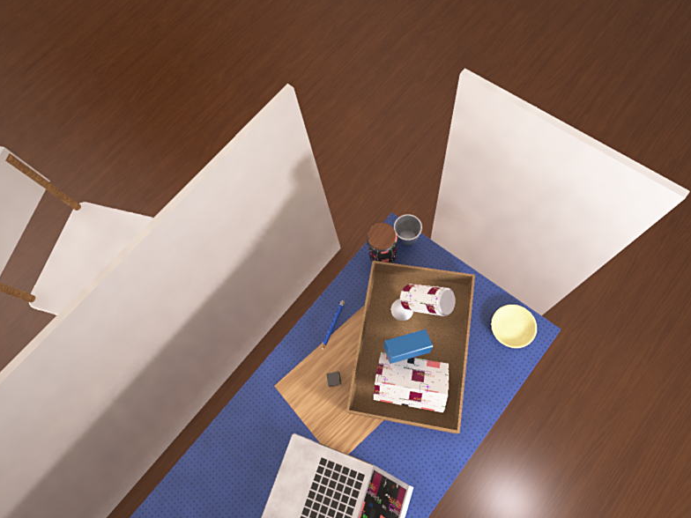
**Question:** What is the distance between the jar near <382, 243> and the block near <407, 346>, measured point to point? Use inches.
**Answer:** 10.2

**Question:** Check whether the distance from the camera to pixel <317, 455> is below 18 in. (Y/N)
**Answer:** N.

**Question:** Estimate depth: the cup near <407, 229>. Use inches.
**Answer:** 52.2

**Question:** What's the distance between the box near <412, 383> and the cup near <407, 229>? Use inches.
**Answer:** 17.2

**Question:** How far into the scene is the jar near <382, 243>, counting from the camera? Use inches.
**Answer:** 46.4

